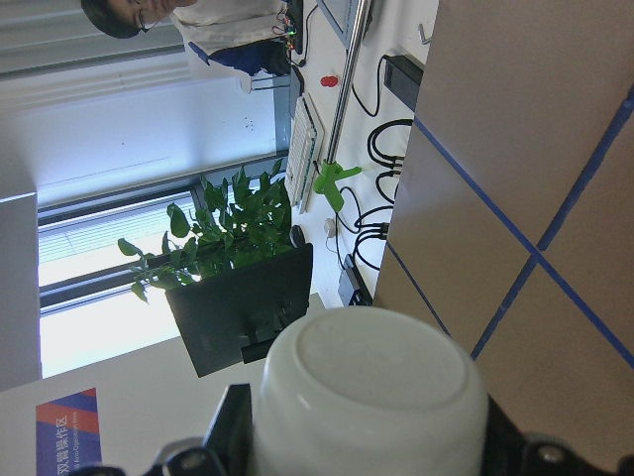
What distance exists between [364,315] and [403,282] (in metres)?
0.629

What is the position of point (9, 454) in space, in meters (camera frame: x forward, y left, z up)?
(2.211, 1.501, -1.050)

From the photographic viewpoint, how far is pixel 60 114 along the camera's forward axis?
10.737ft

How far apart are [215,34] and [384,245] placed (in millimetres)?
952

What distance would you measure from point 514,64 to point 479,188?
13.8 centimetres

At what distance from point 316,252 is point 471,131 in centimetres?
102.1

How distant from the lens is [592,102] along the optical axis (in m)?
0.349

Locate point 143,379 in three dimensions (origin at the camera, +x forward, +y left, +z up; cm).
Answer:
(248.9, 95.1, -76.4)

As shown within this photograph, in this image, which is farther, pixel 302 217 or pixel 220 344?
pixel 302 217

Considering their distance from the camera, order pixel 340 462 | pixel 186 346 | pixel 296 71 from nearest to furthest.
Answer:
pixel 340 462, pixel 186 346, pixel 296 71

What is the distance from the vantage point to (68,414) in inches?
92.92

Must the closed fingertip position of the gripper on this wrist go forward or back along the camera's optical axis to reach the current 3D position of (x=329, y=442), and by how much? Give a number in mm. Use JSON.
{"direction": "back", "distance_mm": 59}

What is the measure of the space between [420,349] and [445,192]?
0.469m

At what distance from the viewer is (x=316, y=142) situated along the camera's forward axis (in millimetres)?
1145

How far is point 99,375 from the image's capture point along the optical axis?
8.242ft

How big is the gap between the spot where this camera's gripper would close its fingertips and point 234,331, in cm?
99.1

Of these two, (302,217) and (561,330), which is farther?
(302,217)

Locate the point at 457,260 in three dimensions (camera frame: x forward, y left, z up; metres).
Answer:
(0.585, -0.175, -0.028)

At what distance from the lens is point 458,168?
0.530m

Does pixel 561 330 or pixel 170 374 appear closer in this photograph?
pixel 561 330

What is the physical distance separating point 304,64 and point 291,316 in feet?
2.053

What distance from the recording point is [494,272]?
519 millimetres

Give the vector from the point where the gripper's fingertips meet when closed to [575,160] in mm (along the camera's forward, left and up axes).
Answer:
(218, -198, 122)

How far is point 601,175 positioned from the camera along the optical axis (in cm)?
35.8

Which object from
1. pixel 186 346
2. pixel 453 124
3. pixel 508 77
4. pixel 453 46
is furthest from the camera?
pixel 186 346

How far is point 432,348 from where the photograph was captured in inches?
4.93

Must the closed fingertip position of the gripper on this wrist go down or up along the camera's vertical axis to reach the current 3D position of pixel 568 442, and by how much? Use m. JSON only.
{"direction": "down", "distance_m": 0.158}
